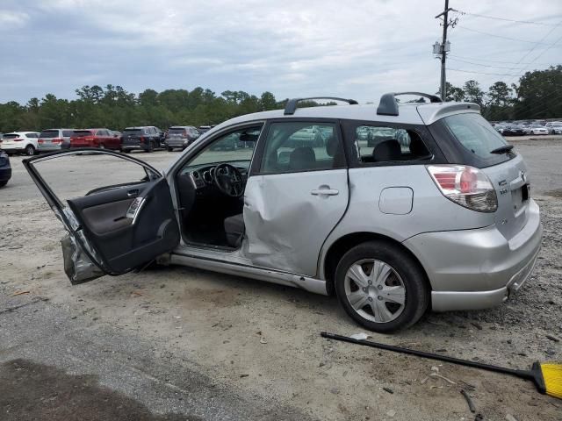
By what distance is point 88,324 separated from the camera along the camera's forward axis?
147 inches

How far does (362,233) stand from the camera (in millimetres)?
3227

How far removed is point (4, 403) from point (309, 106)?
3.14 meters

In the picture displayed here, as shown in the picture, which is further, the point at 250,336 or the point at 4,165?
the point at 4,165

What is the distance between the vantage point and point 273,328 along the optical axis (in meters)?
3.53

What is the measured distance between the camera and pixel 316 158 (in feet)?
11.5

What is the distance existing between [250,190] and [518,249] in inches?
80.0

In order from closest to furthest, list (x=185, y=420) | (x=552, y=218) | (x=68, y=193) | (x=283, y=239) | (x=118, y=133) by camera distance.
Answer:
(x=185, y=420) < (x=283, y=239) < (x=552, y=218) < (x=68, y=193) < (x=118, y=133)

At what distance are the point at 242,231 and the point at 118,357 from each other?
148cm

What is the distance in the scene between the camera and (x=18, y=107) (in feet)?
214

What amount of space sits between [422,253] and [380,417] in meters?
1.05

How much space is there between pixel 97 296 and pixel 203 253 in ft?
3.61

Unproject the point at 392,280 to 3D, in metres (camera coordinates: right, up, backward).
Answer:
(0.77, -0.49, -3.18)

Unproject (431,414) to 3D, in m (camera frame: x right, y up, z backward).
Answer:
(0.81, -1.10, -2.46)

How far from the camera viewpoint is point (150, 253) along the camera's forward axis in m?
4.11

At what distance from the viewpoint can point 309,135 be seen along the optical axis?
361 cm

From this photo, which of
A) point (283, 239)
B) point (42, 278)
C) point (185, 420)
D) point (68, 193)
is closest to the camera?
point (185, 420)

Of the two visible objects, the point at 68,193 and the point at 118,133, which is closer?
the point at 68,193

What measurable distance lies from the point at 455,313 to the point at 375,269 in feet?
3.11

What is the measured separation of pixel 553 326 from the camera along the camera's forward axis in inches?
131

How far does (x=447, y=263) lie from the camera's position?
9.58 feet

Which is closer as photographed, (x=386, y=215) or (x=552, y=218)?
(x=386, y=215)

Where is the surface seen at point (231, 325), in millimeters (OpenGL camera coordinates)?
(-391, -910, -3592)
